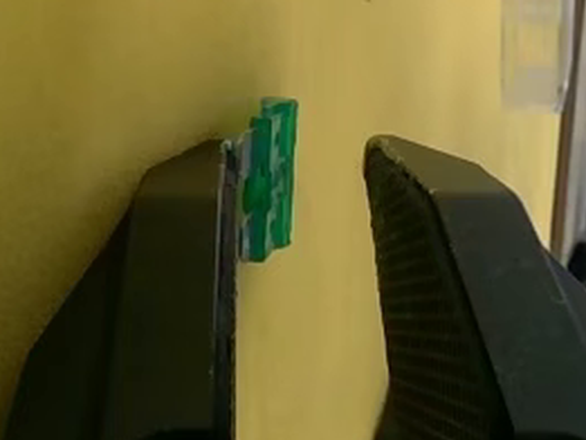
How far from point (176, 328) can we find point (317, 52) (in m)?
0.07

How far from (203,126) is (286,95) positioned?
24mm

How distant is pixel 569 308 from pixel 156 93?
4.3 centimetres

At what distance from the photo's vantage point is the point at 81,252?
0.08m

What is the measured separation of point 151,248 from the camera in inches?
3.01

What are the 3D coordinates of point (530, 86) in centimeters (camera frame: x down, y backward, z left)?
(-4.6, -31.1, -8.2)

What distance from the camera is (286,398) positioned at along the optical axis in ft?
0.43

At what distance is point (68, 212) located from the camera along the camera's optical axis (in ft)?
0.25

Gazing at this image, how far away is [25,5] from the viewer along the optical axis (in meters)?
0.07

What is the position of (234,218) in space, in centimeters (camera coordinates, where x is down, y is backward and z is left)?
(0.0, -9.0, 0.6)

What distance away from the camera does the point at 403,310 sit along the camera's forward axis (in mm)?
91

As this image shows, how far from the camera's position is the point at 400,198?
0.299 feet

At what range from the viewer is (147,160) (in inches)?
3.44

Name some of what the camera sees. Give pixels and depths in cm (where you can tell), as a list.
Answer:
- clear cover (537, 7)
- green fuse (270, 180): 10.7 cm
